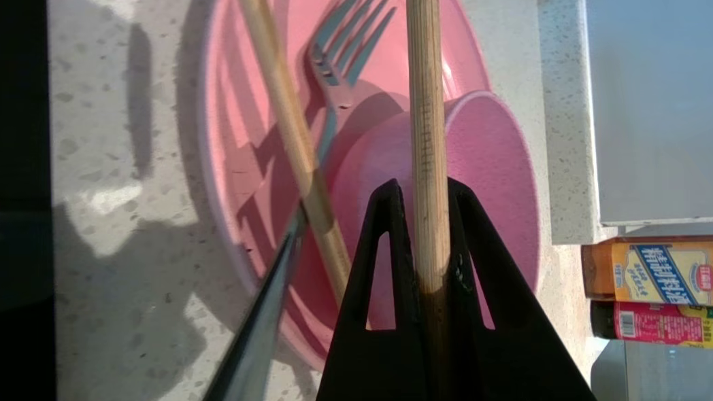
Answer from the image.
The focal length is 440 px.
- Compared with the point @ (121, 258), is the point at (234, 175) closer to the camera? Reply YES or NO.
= NO.
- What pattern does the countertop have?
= The countertop is pale with scattered grey speckles.
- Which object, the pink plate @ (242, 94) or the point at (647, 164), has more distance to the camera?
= point at (647, 164)
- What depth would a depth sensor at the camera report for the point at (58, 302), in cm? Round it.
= 11
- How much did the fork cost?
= Can't tell from the photo.
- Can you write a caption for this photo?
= A black gripper holds a wooden stick above a pink plate with a pink cup and a fork on it.
